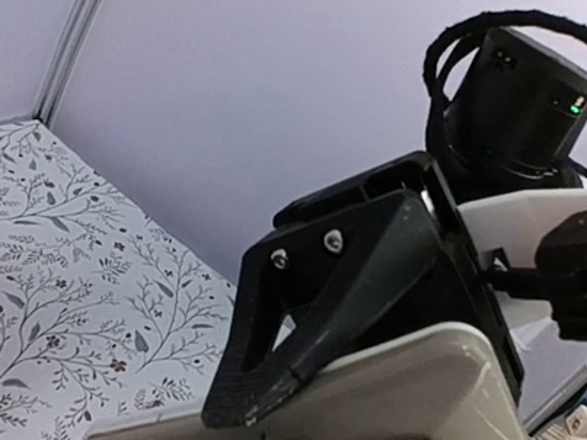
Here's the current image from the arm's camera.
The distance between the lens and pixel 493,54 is 18.9 cm.
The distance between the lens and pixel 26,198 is 62.8 cm.
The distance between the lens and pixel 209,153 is 76.6 cm.
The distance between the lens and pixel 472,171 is 20.4 cm.
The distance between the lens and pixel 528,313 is 16.3 cm.
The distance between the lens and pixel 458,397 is 9.1 cm.
